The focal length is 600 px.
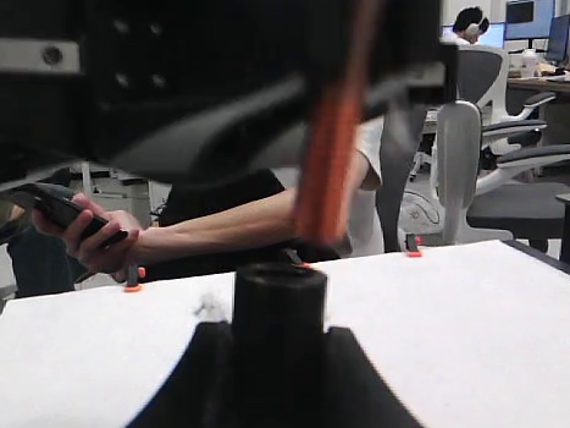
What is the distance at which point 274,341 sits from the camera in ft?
0.340

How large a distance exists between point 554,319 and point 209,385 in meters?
0.536

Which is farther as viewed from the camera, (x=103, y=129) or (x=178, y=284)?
(x=178, y=284)

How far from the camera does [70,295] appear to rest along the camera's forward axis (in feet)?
2.145

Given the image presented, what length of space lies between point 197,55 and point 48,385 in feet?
1.419

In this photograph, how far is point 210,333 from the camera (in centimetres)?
10.9

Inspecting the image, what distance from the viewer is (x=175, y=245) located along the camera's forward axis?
713 millimetres

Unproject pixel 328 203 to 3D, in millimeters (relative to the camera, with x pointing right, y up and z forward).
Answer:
(7, 2, 96)

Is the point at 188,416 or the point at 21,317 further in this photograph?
the point at 21,317

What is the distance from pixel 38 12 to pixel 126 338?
18.82 inches

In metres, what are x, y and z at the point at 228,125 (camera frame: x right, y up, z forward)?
(-0.011, 0.018, 0.118)

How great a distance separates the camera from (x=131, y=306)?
0.619m

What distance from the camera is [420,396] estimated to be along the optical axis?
17.37 inches

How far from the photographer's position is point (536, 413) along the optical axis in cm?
41.7

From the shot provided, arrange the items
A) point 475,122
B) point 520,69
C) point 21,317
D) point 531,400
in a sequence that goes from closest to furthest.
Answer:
point 531,400, point 21,317, point 475,122, point 520,69

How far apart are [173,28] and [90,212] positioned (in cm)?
56.2

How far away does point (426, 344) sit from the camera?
51.7 centimetres

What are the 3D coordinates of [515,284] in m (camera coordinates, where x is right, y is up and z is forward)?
(0.245, -0.075, 0.641)

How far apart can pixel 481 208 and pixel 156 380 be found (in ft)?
5.754

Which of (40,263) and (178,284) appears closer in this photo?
(178,284)

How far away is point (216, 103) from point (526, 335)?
1.598ft

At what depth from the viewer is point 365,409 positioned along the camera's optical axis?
8.6cm

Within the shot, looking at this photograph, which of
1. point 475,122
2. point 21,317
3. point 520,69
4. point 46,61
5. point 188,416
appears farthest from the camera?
point 520,69
